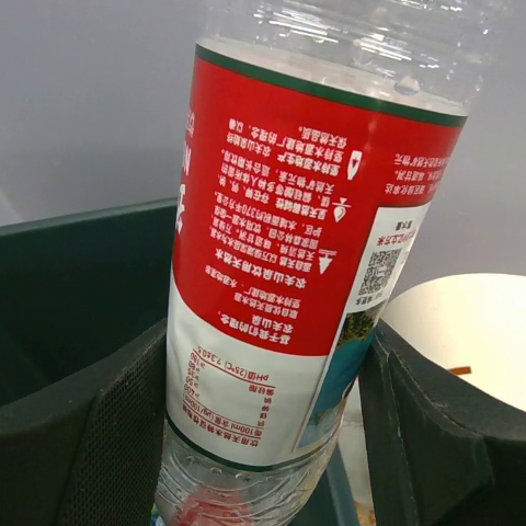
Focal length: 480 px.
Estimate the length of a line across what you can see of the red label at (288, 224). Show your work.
Physical size ≈ 5.1 cm
Opposite edges: (253, 344), (329, 89)
Size in pixels = √((329 - 253)² + (344 - 89)²) = 266 px
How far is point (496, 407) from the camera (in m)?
0.081
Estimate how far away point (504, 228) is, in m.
0.513
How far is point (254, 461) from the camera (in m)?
0.115
